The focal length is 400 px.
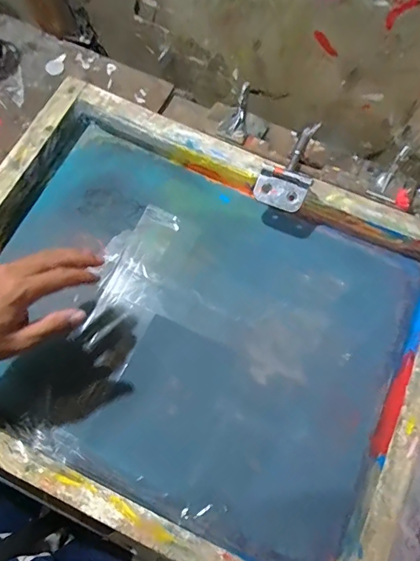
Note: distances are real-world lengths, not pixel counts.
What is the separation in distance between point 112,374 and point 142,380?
0.111 feet

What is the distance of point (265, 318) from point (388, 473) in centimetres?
20.8

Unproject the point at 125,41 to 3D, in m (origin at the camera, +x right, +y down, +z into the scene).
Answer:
(-0.133, -0.357, 0.671)

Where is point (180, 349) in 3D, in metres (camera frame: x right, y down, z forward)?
(-0.035, 0.082, 0.456)

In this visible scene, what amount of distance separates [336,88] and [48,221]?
40.9 centimetres

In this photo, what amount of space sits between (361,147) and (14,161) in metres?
0.474

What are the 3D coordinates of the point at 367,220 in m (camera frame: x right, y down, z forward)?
(0.188, -0.067, 0.514)

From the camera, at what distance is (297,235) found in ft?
1.758

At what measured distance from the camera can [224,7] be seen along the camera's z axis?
0.564m

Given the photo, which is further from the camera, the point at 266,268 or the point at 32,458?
the point at 266,268

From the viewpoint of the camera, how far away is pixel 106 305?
0.468 m

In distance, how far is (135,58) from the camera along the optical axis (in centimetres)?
68.6

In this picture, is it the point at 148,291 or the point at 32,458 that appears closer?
the point at 32,458

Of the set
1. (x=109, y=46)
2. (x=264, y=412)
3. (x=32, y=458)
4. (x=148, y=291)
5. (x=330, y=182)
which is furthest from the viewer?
(x=109, y=46)

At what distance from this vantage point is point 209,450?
411mm

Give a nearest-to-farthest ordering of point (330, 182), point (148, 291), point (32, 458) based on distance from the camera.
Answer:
point (32, 458)
point (148, 291)
point (330, 182)

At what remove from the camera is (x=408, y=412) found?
0.410 m

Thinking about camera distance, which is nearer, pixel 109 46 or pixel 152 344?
pixel 152 344

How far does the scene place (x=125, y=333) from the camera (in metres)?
0.458

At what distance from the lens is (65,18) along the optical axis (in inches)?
25.43

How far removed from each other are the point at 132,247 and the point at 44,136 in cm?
17.9

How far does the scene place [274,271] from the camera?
1.686 feet

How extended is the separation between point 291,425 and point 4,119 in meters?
0.555
